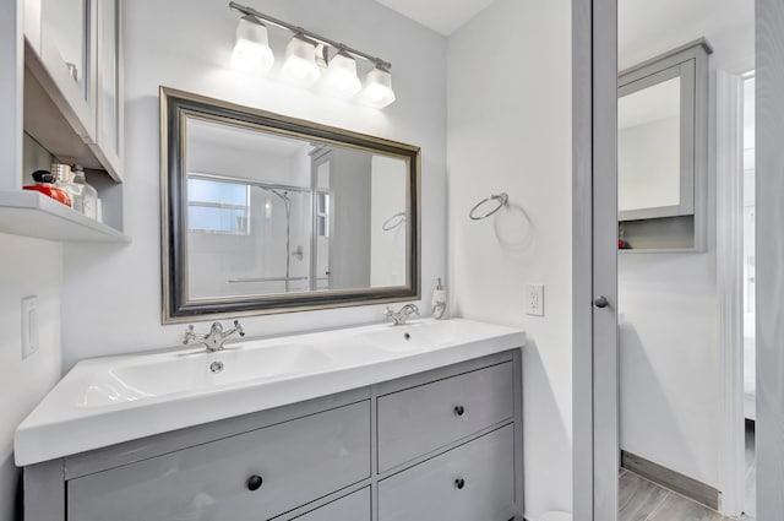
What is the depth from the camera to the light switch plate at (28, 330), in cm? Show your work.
Edges: (30, 295), (30, 356)
Real size across the view ≈ 14.0 cm
Apparent size = 356 − 295 = 61 px
Focal length ≈ 360 px
Depth = focal length × real size ÷ apparent size = 360 × 14.0 ÷ 61 = 82.6 cm
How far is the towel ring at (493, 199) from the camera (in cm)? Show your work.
Edges: (468, 217), (508, 196)
Real size across the view ≈ 21.6 cm
Apparent size = √((508 − 468)² + (217 − 196)²) = 45 px
Depth = focal length × real size ÷ apparent size = 360 × 21.6 ÷ 45 = 172.8 cm
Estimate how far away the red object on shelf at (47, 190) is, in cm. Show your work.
Edges: (23, 186), (71, 205)
Real size across the view ≈ 9.4 cm
Apparent size = √((71 − 23)² + (205 − 186)²) = 52 px
Depth = focal length × real size ÷ apparent size = 360 × 9.4 ÷ 52 = 65.1 cm
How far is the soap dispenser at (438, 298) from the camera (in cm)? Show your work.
Edges: (440, 277), (438, 319)
Real size across the view ≈ 21.7 cm
Apparent size = √((440 − 438)² + (319 − 277)²) = 42 px
Depth = focal length × real size ÷ apparent size = 360 × 21.7 ÷ 42 = 186.0 cm
